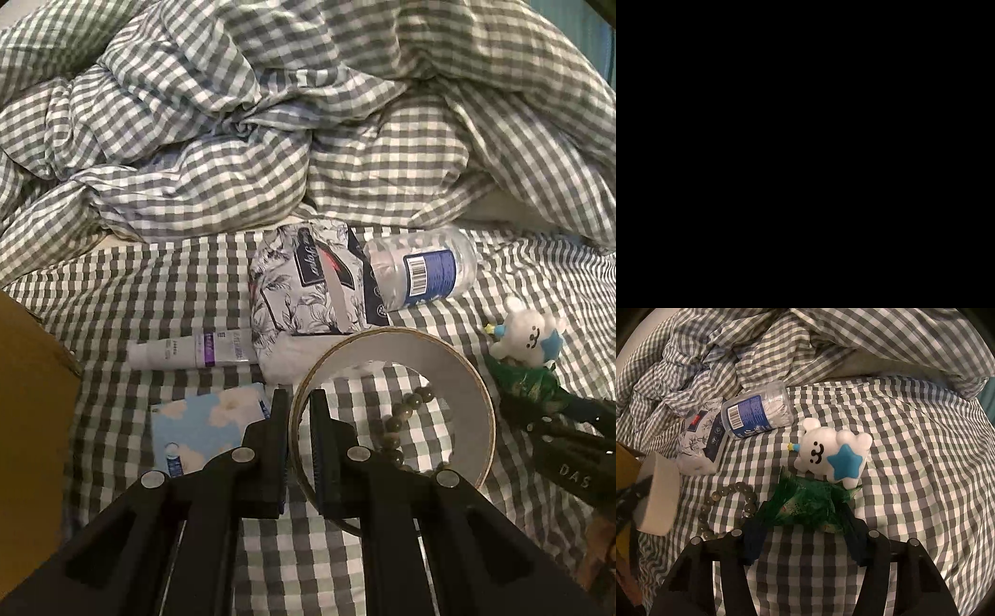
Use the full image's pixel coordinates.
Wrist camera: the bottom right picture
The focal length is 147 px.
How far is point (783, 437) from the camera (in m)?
0.178
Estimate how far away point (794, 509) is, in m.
0.098
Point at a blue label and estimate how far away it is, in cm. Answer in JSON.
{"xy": [758, 414], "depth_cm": 15.8}
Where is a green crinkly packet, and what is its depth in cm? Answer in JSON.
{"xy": [813, 505], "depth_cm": 10.0}
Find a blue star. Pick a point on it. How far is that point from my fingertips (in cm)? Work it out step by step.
Where the fingertips would meet: pixel (806, 507), depth ≈ 12.9 cm
Blue star: pixel (847, 463), depth ≈ 11.0 cm
Forward = object depth - fingertip depth = 11.0 - 12.9 = -1.9 cm
Right of the fingertips ≈ 3.1 cm
Down from the fingertips ≈ -4.0 cm
Straight-line distance = √(forward² + right² + down²) = √((-1.9)² + 3.1² + (-4.0)²) = 5.4 cm
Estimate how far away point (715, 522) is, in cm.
13.6
